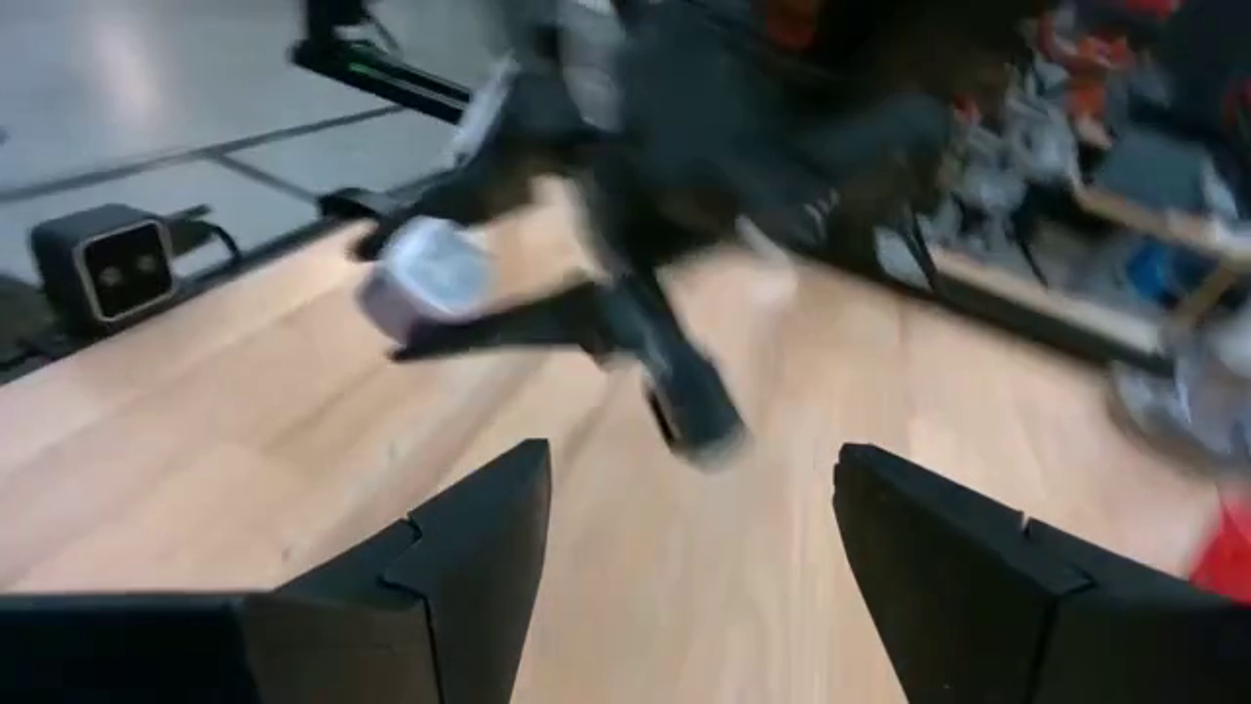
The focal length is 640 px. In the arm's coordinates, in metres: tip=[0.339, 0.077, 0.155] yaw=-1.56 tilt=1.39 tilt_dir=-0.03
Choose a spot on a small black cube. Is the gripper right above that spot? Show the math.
Small black cube: at (102, 251)
Going straight down, the gripper lands: below the picture
Error right in the picture ≈ -0.244 m
Error up in the picture ≈ 0.197 m
Picture right, in the arm's axes = (cos(yaw), sin(yaw)) = (cos(-1.56), sin(-1.56)) = (0.011, -1.000)
Picture up, in the arm's axes = (-sin(yaw), cos(yaw)) = (1.000, 0.011)
Move = error right × picture right + error up × picture up = -0.244 × (0.011, -1.000) + 0.197 × (1.000, 0.011) = (0.194, 0.246) m
Target = tip + move = (0.339, 0.077) + (0.194, 0.246) = (0.533, 0.323) m
Length of the move = √(0.194² + 0.246²) = 0.313 m
Lined up (within 0.02 m)? 0.313 ≥ 0.02, so no
